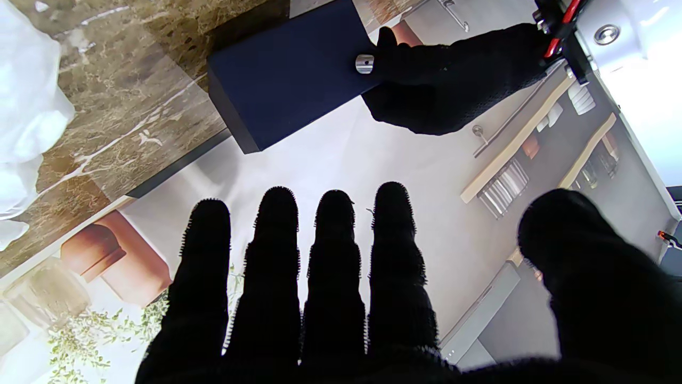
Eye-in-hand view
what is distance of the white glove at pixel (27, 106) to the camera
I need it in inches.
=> 4.6 inches
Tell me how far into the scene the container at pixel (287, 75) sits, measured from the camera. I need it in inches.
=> 8.6 inches
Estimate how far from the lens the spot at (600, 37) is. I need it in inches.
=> 6.9 inches
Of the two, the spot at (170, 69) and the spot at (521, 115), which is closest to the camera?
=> the spot at (170, 69)
